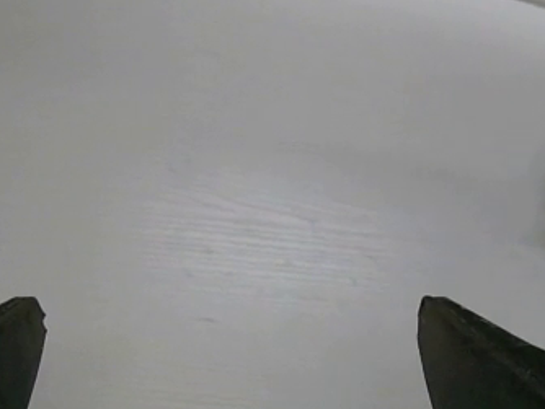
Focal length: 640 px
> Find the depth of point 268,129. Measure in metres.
0.439 metres
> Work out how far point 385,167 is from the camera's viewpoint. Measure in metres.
0.463 metres
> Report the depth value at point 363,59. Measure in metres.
0.469 metres
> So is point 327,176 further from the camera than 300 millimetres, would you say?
yep
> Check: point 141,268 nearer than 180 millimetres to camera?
nope
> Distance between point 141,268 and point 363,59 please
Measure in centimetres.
21.8 centimetres
